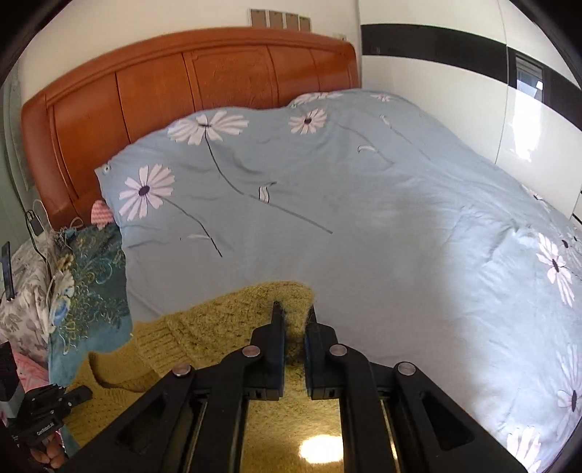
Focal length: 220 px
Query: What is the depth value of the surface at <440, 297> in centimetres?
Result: 28.7 cm
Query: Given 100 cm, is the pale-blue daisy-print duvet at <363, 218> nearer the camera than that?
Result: Yep
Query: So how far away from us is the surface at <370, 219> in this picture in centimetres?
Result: 43.7 cm
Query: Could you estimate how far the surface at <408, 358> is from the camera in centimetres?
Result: 23.2 cm
